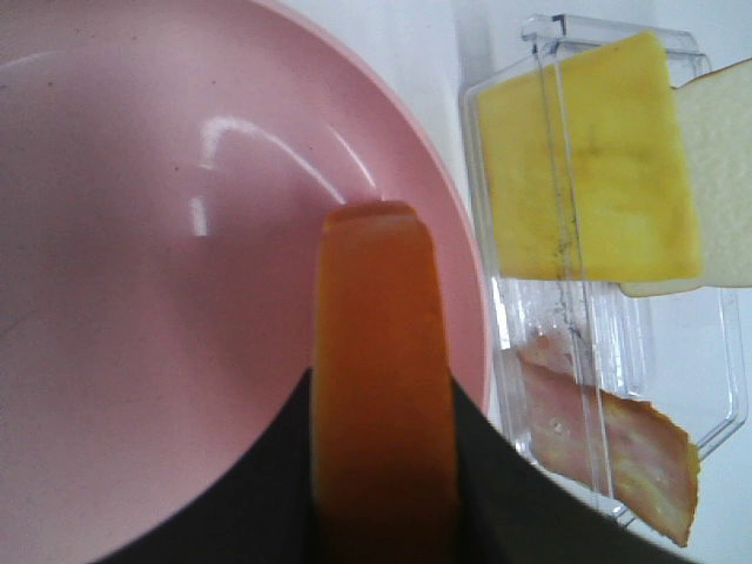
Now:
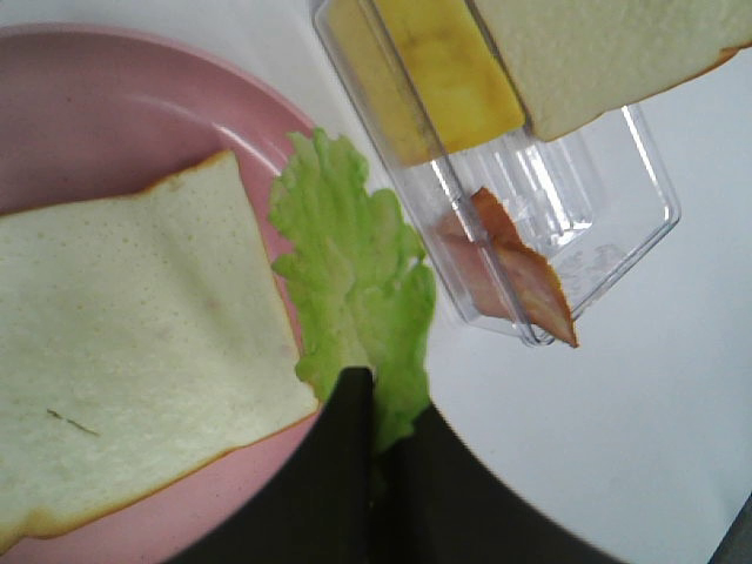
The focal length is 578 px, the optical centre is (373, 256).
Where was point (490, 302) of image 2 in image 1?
[563, 456]
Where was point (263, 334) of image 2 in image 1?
hidden
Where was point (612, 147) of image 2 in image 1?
[685, 323]
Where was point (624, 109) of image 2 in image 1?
[719, 291]
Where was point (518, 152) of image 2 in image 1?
[593, 296]
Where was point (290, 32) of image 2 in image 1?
[438, 98]
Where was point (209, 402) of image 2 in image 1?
hidden
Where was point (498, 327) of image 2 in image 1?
hidden
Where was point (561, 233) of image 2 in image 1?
hidden
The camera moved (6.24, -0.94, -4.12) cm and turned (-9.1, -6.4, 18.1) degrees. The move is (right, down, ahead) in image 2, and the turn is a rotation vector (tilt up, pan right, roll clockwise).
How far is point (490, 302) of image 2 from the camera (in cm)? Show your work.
Match in image 1: (563, 456)
Lens distortion: small
With the camera's turn undone = (563, 456) rotated by (9.1, 6.4, -18.1) degrees = (669, 287)
Parallax in x = 669 − 490 = 179 px
Pixels from centre = 669 − 373 = 296 px
Depth = (focal length × move right − pixels from centre × move ahead) / parallax = (578 × 6.24 − 296 × (-4.12)) / 179 = (3606.72 − (-1219.52)) / 179 = 4826.24 / 179 = 27.0 cm
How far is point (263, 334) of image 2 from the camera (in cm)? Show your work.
Match in image 1: hidden, so can't triangulate
Depth by eye ≈ 21.5 cm
